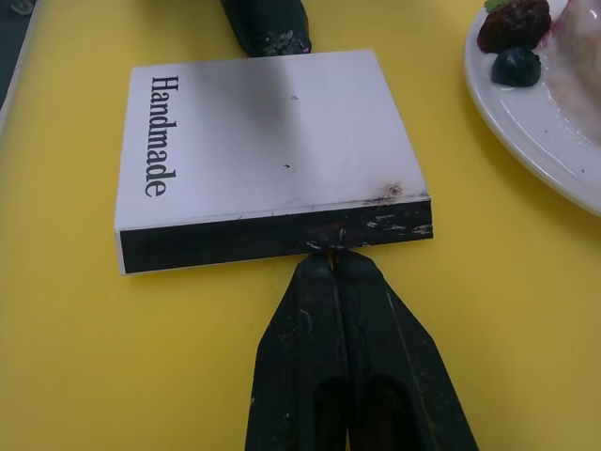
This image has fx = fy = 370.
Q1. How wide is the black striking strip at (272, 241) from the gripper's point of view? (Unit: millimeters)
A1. About 11 mm.

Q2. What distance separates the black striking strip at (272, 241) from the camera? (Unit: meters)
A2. About 0.098 m.

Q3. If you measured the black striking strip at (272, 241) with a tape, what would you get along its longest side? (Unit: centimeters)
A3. About 8.3 cm.

